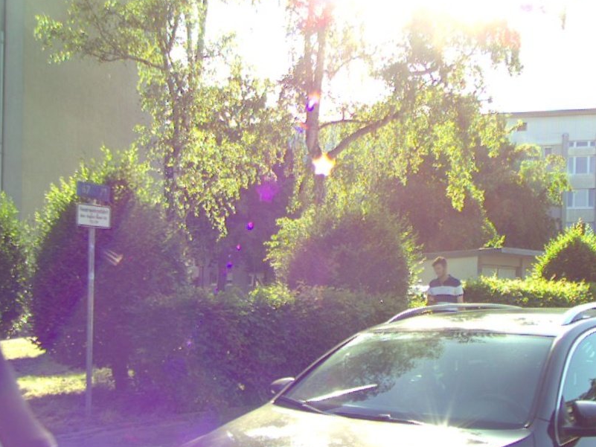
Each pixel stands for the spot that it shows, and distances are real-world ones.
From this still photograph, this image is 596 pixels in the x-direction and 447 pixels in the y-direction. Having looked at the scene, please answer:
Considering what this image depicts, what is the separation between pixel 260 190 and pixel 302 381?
58.1 metres

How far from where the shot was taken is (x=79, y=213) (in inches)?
291

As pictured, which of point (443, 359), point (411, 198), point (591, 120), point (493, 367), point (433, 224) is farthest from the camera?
point (591, 120)

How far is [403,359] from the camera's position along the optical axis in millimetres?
4876

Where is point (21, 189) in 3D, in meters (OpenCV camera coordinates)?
(-7.36, -0.90, 19.01)

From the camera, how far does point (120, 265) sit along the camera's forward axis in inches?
328

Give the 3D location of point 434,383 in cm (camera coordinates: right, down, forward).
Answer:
(85, 98, 476)

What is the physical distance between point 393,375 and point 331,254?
23.1 ft

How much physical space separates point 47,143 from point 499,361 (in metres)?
17.4

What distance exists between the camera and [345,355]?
14.3 ft

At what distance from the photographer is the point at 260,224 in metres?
56.6

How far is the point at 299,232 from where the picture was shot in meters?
12.4

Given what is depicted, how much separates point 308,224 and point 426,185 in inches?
764

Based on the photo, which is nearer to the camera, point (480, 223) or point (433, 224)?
point (480, 223)

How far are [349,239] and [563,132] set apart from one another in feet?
189

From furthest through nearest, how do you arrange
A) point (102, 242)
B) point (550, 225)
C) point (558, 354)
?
point (550, 225)
point (102, 242)
point (558, 354)

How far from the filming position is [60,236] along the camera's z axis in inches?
334

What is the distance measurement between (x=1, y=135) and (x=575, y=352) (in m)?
17.9

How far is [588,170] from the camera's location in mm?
64833

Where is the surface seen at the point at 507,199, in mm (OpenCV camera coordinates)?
(11120, -1124, 42044)

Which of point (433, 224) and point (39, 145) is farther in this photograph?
point (433, 224)

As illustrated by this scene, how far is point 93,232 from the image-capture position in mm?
8402

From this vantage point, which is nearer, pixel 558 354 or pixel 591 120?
pixel 558 354
